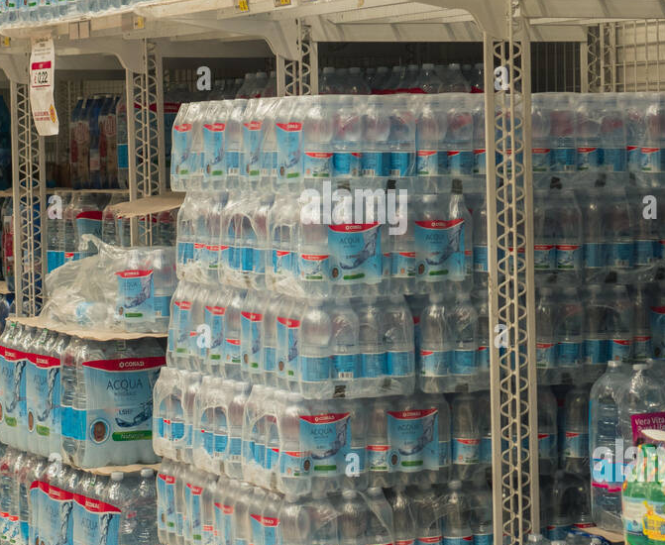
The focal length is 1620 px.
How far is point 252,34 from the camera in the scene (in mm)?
6151

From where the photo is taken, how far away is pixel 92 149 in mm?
8871

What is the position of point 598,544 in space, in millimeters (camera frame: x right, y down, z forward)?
(817, 837, 4972)

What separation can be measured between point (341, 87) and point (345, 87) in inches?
0.8

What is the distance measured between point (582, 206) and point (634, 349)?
1.71 ft

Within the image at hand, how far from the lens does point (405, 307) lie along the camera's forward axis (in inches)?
208

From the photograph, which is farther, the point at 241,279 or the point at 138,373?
the point at 138,373

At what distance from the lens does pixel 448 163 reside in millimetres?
5390

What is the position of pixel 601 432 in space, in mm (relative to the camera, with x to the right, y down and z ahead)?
(869, 518, 5221)

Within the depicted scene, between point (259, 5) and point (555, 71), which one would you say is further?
point (555, 71)

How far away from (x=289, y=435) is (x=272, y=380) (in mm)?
252

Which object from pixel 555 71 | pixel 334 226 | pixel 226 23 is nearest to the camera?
pixel 334 226

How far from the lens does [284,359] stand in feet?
17.3

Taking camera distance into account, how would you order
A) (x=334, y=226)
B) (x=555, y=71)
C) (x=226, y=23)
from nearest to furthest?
(x=334, y=226)
(x=226, y=23)
(x=555, y=71)

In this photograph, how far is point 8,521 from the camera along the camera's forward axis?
731cm

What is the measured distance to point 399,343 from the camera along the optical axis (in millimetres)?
5274

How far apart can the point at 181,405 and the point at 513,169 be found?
1.73 metres

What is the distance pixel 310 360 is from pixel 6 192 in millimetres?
4503

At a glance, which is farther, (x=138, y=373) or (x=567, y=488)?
(x=138, y=373)

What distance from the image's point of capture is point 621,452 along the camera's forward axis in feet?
16.7

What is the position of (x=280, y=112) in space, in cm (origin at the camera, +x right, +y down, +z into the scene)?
(-17, -54, 541)

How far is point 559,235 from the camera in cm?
544

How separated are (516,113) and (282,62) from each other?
64.1 inches
